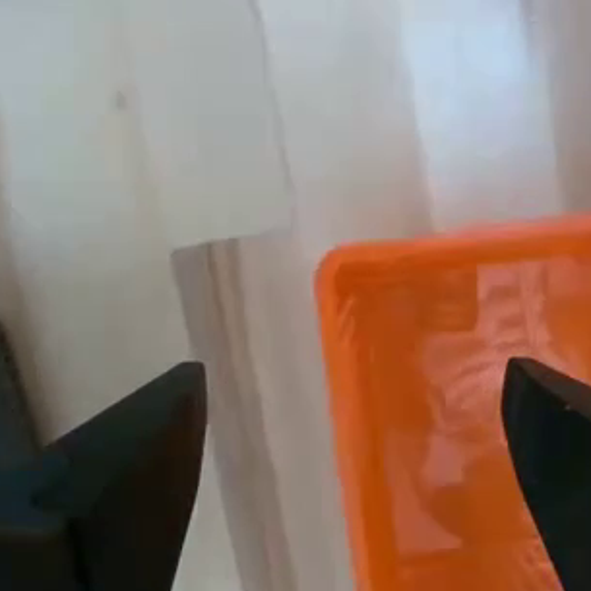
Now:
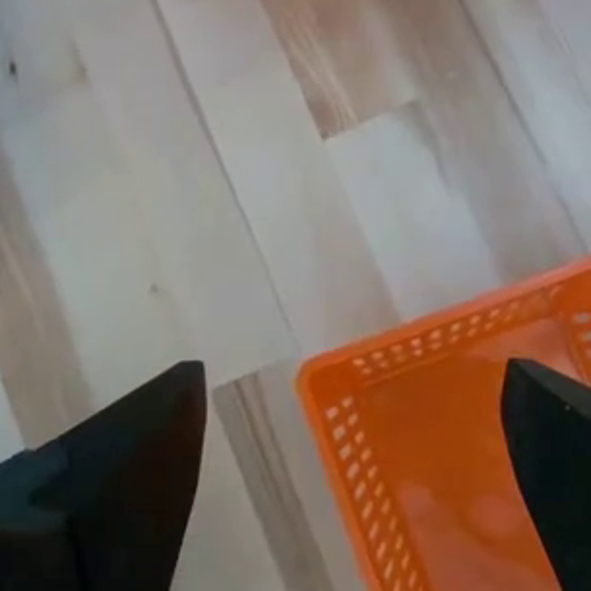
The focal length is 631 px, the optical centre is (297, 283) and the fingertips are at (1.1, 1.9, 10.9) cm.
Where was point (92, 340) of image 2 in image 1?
[23, 154]
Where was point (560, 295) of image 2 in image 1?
out of view
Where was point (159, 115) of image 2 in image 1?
out of view
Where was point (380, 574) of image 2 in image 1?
[369, 525]
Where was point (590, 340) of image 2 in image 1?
out of view
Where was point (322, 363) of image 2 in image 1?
[350, 258]
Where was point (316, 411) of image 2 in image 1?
[333, 316]
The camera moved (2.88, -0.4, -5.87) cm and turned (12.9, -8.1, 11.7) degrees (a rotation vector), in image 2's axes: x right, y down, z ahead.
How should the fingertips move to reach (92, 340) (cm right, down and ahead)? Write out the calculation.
Same point in image 1: (23, 154)
Lens distortion: small
Corrected for the turn = (23, 154) rotated by (-12.9, 8.1, -11.7) degrees = (121, 346)
Disparity in x = 121 - 92 = 29 px
Pixels from centre = 121 - 297 = -176 px
Depth = (focal length · move right - pixels from centre · move ahead) / disparity = (631 · 2.88 - (-176) · (-5.87)) / 29 = (1817.28 - 1033.12) / 29 = 784.16 / 29 = 27.0 cm
Right of the camera = (x - centre x) · depth / focal length = (92 - 297) · 27.0 / 631 = -8.8 cm
Down from the camera = (y - centre y) · depth / focal length = (340 - 283) · 27.0 / 631 = 2.4 cm
Offset = (right, down, depth) - fingertips = (-8.8, 2.4, 27.0) - (1.1, 1.9, 10.9) = (-9.9, 0.5, 16.1) cm
Between the fingers? no
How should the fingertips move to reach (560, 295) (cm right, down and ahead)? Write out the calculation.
Same point in image 1: out of view, so can't triangulate
Depth by eye ≈ 22.3 cm
Right of the camera = (x - centre x) · depth / focal length = (560 - 297) · 22.3 / 631 = 9.3 cm
Down from the camera = (y - centre y) · depth / focal length = (295 - 283) · 22.3 / 631 = 0.4 cm
Offset = (right, down, depth) - fingertips = (9.3, 0.4, 22.3) - (1.1, 1.9, 10.9) = (8.2, -1.5, 11.4) cm
Between the fingers? no
